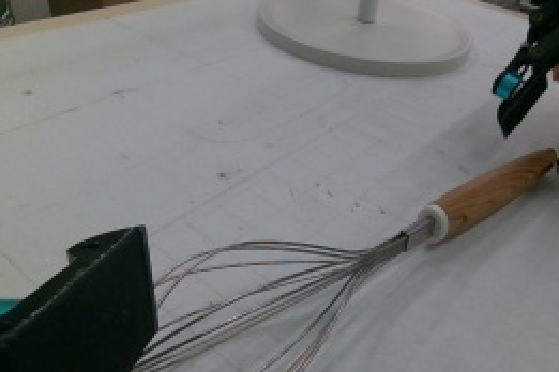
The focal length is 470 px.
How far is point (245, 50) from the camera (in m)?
0.396
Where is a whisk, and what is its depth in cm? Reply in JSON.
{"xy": [292, 302], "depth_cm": 19.5}
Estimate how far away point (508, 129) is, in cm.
28.0
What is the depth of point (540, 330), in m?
0.200
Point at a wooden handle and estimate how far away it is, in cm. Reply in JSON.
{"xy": [478, 197], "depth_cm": 23.4}
